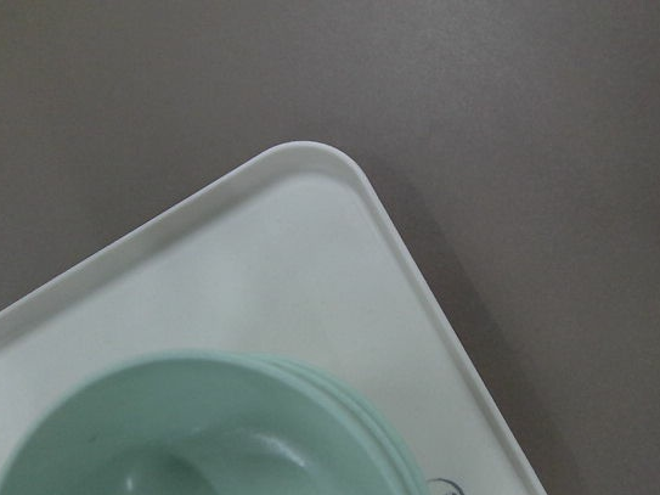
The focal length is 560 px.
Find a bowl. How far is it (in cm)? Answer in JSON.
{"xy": [189, 467], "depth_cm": 22.1}
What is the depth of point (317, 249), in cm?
25.3
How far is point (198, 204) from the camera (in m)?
0.259
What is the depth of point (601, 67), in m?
0.244
